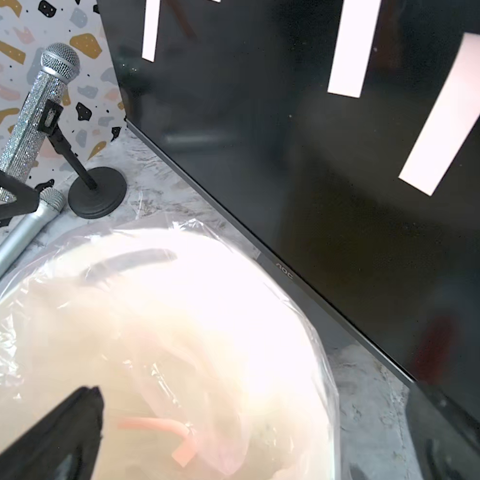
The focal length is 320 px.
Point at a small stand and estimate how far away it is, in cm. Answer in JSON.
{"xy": [98, 189], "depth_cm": 65.2}
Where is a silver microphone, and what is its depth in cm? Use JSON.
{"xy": [30, 227], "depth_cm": 60.9}
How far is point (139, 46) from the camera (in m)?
0.341
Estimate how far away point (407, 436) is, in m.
0.431
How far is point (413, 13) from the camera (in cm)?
15.4
